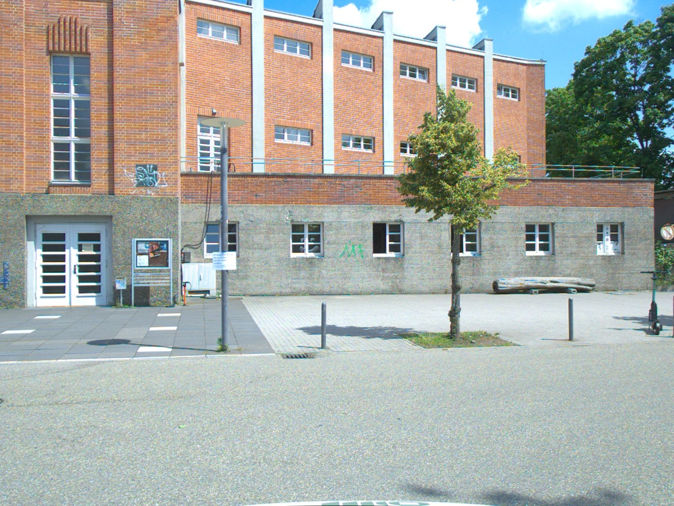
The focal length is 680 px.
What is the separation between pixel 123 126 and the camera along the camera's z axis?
65.0 ft

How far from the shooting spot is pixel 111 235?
20.0 meters

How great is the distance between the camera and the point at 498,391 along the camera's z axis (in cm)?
787

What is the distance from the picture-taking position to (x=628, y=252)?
86.4 feet

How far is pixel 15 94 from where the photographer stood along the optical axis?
1922 cm

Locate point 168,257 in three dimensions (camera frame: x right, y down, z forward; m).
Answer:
(-4.81, 0.12, 19.47)

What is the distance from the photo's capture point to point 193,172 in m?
24.2

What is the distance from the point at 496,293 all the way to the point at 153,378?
17.6 metres

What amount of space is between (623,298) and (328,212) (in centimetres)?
1032

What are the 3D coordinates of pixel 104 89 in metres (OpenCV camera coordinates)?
(-6.79, -4.55, 19.84)

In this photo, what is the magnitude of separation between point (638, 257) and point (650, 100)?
53.9ft

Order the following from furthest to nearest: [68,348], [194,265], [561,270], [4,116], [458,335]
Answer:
[561,270]
[194,265]
[4,116]
[458,335]
[68,348]

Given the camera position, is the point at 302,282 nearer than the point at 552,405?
No

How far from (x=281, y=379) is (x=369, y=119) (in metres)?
21.5

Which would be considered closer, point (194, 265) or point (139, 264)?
point (139, 264)

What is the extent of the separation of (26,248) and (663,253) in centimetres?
2326

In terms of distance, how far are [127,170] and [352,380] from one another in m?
13.3

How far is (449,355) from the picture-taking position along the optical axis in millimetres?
11348

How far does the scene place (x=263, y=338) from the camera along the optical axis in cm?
1331

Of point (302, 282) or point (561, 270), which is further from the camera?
point (561, 270)

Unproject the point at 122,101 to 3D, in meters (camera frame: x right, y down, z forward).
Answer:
(-6.23, -4.20, 19.79)

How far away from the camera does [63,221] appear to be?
19.7 meters

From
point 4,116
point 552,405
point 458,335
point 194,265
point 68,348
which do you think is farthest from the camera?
point 194,265
